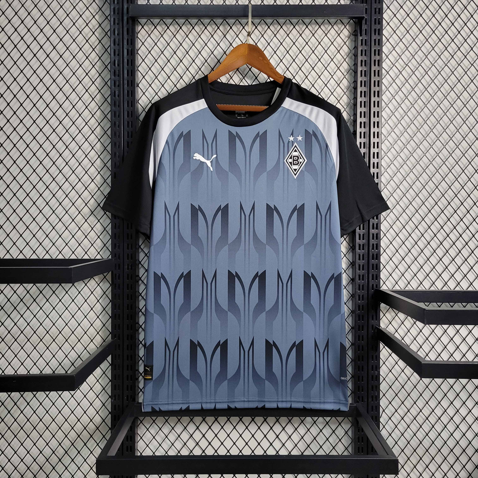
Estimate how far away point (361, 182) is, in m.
1.097
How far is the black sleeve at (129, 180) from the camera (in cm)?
114.0
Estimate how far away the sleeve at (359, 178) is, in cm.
114.0
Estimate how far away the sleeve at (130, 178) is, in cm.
114.0
